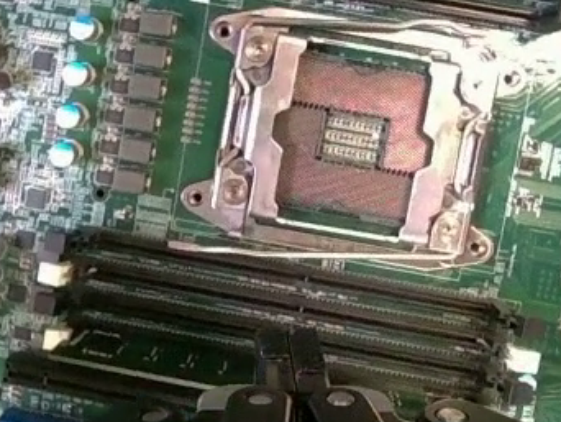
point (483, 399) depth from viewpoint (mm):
214
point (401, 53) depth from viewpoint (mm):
202
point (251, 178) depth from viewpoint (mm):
207
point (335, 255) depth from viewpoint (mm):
208
